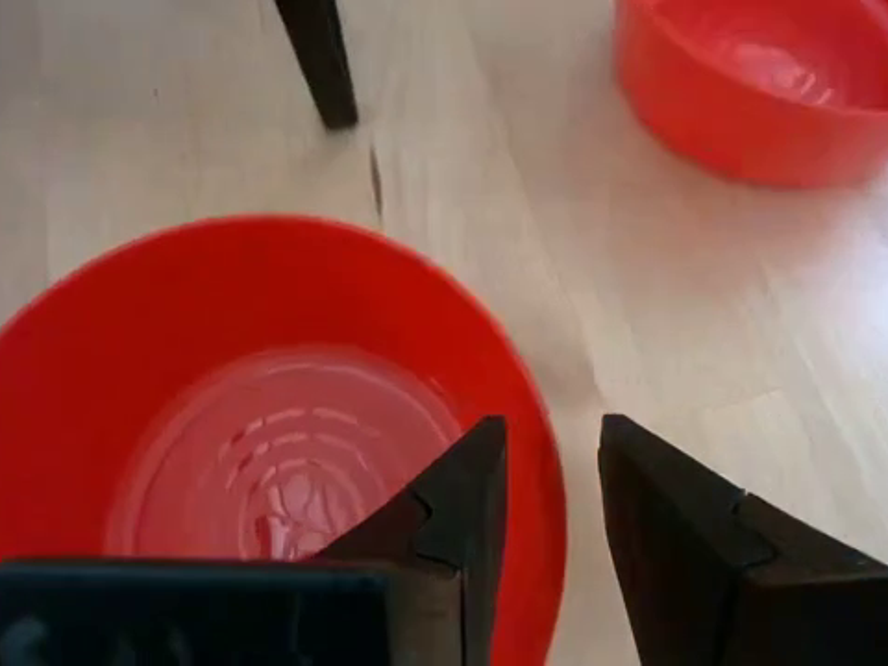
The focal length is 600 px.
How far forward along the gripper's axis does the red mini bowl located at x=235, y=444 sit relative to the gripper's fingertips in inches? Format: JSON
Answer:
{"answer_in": 0.9}
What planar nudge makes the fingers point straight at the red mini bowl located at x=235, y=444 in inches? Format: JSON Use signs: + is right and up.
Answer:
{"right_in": -2.6, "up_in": -0.5}
